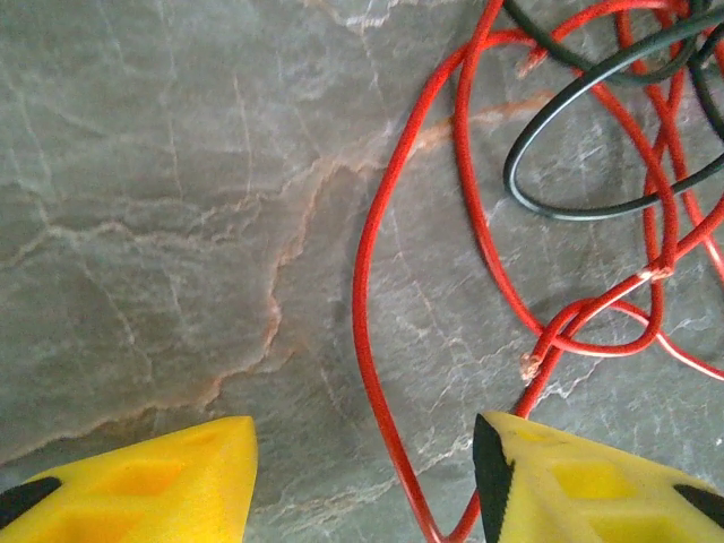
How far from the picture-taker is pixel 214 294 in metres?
0.091

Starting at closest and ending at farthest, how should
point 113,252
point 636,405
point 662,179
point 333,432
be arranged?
1. point 113,252
2. point 333,432
3. point 662,179
4. point 636,405

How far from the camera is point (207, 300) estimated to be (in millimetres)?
91

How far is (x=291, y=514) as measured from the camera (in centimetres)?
10.2

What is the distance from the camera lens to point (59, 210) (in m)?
0.079

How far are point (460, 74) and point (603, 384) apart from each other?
4.19 inches

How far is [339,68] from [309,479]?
0.094m

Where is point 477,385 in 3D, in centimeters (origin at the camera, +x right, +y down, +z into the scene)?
(3.3, 3.1, 12.1)

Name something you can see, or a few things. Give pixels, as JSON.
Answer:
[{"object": "red strand", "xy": [361, 283]}]

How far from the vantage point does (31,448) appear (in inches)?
3.15

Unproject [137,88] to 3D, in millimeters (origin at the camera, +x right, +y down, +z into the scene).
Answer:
(-41, -34, 82)

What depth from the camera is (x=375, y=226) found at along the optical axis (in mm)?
102

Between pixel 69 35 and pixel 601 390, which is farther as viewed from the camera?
pixel 601 390

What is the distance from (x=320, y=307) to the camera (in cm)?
10.1

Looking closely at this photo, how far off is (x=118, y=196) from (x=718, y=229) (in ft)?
0.643

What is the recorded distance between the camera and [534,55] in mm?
118

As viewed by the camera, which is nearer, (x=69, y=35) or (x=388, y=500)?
(x=69, y=35)
